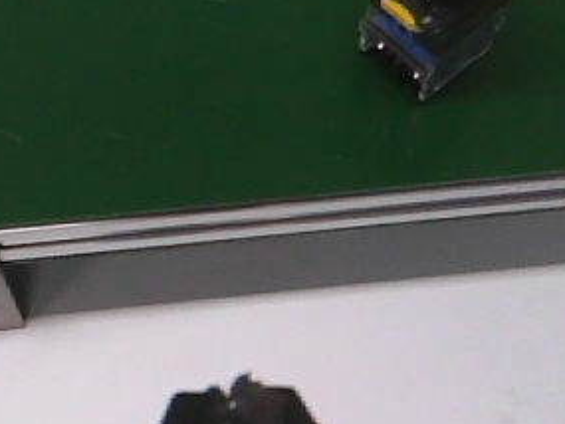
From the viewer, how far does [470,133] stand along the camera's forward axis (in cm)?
31.4

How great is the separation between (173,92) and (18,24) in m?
0.058

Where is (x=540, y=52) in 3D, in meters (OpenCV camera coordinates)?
(0.085, -0.053, 0.331)

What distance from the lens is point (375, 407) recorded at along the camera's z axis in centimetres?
34.4

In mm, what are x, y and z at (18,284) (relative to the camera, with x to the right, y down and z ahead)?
(-96, 26, 350)

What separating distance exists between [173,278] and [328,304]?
5.8cm

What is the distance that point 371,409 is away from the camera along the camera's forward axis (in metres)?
0.344

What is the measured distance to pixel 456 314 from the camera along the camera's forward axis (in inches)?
14.31

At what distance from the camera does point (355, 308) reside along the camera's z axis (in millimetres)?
361

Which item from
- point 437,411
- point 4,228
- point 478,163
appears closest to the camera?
point 4,228

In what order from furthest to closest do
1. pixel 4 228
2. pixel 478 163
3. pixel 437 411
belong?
1. pixel 437 411
2. pixel 478 163
3. pixel 4 228

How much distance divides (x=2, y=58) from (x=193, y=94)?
6.4 cm

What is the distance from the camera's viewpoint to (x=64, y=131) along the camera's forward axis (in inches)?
11.98

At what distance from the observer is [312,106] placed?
1.032 ft

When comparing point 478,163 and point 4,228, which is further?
point 478,163

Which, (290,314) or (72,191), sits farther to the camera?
(290,314)

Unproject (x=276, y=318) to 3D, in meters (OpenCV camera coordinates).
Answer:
(-0.002, 0.039, 0.357)

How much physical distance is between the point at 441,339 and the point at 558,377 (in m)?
0.043

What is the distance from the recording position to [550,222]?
1.262 feet

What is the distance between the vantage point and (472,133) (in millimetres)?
314

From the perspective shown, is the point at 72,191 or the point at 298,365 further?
the point at 298,365

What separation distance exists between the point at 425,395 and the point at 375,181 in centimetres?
8.9

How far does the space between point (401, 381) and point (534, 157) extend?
0.307ft
